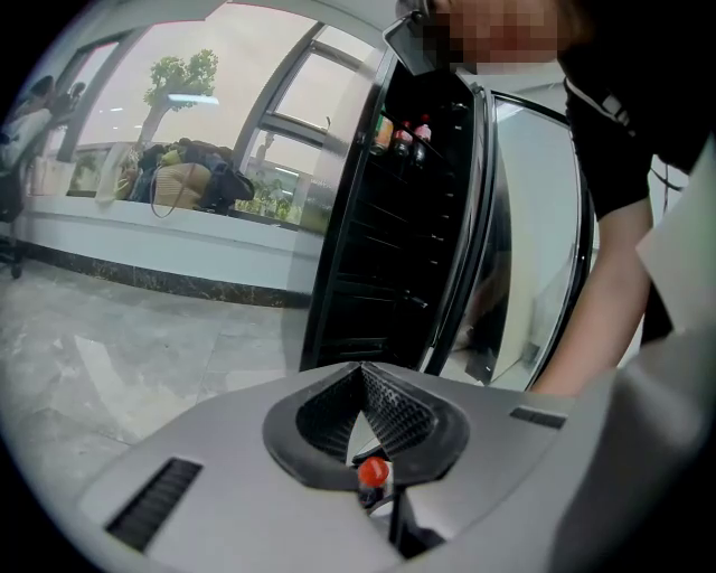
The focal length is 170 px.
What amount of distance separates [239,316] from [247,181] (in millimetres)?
715

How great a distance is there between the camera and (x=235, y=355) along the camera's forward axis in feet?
1.405

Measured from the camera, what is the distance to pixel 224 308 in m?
0.642

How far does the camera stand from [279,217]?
38.05 inches

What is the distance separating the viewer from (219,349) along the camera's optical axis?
0.418m

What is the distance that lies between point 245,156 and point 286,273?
75.4cm

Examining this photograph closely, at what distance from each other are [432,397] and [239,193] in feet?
3.483

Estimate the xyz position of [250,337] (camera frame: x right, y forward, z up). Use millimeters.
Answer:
(-397, 538, -189)

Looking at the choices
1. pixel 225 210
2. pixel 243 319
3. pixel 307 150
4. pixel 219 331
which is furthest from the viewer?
pixel 307 150

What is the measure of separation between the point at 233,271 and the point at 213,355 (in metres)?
0.428

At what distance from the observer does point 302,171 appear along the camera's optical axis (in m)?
0.945

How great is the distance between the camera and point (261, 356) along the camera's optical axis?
475 mm

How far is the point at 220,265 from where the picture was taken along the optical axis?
644mm

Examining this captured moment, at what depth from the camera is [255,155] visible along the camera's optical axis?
768mm

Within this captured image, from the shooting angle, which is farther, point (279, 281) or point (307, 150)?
point (307, 150)

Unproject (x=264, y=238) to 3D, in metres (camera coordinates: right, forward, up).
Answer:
(-0.437, 0.706, 0.218)

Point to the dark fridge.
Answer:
(382, 257)

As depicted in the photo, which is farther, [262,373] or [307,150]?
[307,150]
